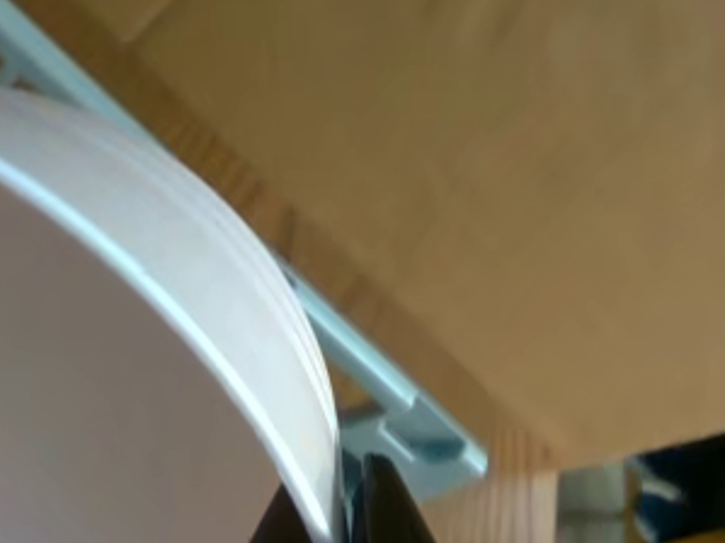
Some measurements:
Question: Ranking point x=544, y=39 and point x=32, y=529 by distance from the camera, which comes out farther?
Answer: Point x=544, y=39

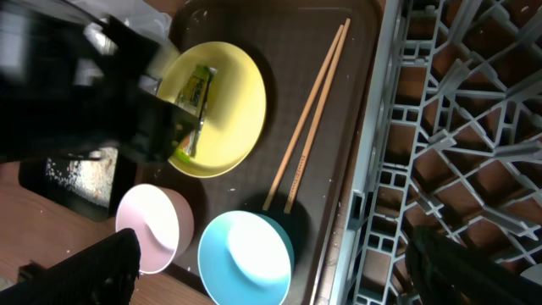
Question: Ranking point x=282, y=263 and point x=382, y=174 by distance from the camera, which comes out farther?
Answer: Point x=282, y=263

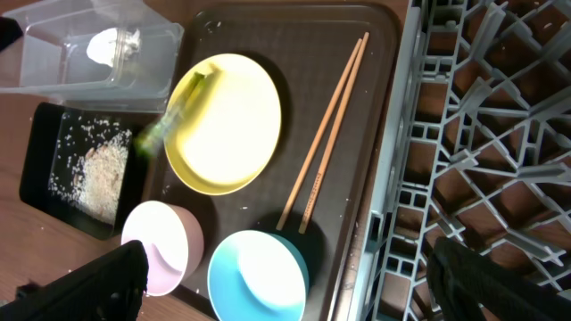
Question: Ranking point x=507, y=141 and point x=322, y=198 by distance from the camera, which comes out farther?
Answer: Point x=322, y=198

